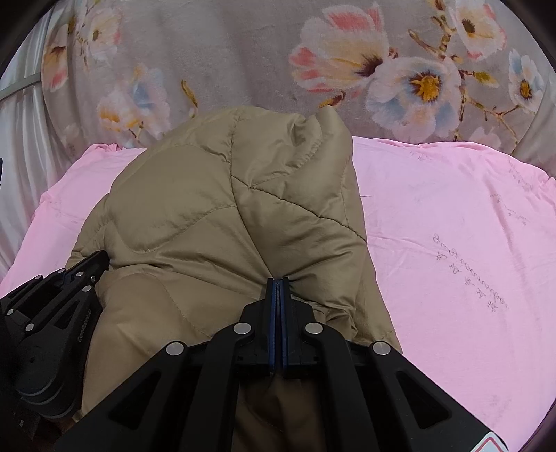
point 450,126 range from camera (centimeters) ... 30
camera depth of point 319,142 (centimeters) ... 12
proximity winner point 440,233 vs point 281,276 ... point 281,276
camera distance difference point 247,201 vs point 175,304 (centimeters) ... 3
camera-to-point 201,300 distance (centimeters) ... 10
